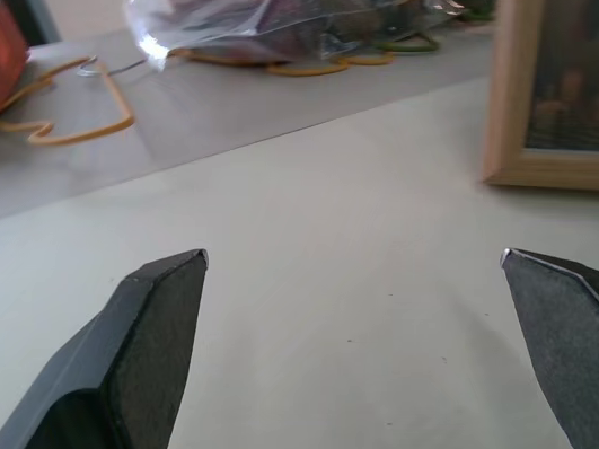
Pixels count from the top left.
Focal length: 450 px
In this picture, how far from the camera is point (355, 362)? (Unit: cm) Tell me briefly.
It's roughly 13.5 centimetres from the lens.
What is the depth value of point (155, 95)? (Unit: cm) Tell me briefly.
Depth: 35.3 centimetres.
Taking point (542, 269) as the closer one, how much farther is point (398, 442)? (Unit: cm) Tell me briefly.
Just about 2.6 centimetres.
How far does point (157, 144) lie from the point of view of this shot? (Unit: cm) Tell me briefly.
Estimated at 28.0 centimetres.
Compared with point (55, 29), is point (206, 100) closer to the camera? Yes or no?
Yes.
